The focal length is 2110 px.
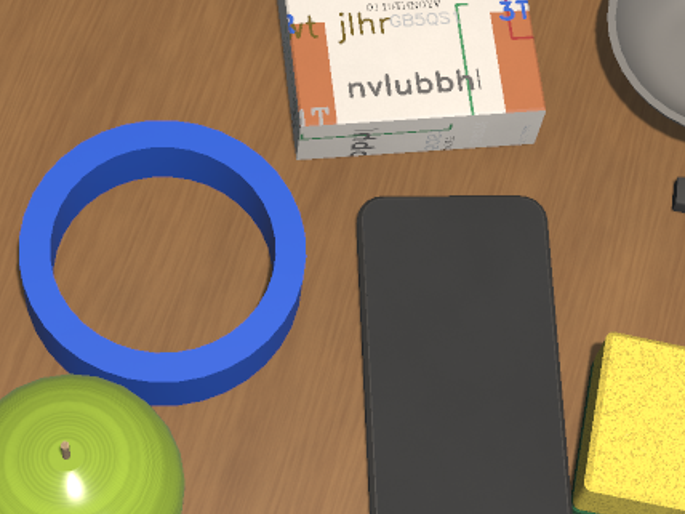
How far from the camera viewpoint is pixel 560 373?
737 millimetres

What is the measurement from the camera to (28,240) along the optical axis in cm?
71.5

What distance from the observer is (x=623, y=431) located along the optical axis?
2.287 ft

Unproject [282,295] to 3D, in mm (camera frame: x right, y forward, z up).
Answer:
(-20, 715, -13)

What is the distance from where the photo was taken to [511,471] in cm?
71.3

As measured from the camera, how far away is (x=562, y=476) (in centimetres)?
71.3

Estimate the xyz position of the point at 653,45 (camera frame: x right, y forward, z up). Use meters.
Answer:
(0.117, 0.787, 0.079)

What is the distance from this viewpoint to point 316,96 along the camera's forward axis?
74.1 cm

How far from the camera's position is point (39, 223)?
28.28 inches

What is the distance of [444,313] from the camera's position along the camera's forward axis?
73.4 centimetres

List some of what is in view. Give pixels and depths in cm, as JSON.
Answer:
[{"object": "box", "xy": [408, 52], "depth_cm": 75.1}]
